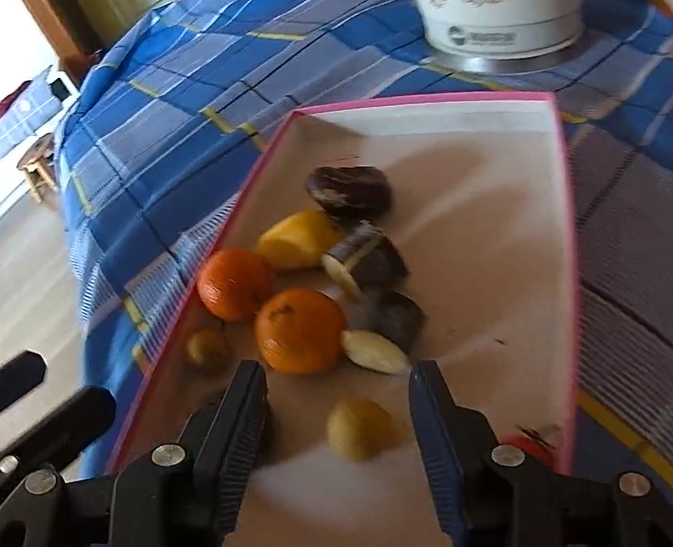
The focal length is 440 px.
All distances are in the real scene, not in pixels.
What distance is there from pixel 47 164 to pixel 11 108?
1.293ft

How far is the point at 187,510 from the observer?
0.064 m

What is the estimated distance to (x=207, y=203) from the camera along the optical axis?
0.320 metres

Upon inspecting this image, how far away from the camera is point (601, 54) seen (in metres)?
0.296

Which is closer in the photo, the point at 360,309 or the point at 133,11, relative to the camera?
the point at 360,309

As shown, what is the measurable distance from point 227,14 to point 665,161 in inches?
28.24

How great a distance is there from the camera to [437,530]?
0.150 meters

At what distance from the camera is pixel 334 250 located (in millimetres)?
206

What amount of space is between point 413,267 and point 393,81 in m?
0.200

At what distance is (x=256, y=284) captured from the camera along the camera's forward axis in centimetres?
22.3

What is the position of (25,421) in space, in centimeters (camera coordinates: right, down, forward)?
(-90.3, 44.2, 99.6)

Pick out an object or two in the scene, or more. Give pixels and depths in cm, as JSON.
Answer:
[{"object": "small pale-yellow fruit", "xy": [361, 429], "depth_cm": 16.3}]

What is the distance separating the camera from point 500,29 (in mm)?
285

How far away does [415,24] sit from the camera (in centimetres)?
40.4

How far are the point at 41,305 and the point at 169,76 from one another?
3.787 feet

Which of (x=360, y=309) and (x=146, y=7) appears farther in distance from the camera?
(x=146, y=7)

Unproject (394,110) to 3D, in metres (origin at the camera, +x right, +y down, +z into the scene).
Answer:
(0.040, -0.112, 0.286)

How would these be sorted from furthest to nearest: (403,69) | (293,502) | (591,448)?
(403,69) > (293,502) > (591,448)
